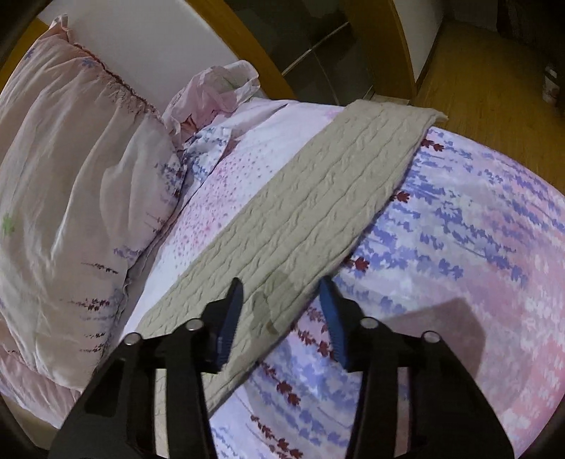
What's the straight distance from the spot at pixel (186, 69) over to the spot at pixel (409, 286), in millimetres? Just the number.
456
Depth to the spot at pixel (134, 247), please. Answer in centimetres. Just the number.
24.3
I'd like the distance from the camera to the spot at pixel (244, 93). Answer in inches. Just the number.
12.8
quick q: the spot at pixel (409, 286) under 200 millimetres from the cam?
yes
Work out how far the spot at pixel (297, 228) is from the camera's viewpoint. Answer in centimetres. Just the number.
14.6
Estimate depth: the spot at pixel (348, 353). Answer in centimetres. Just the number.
6.6
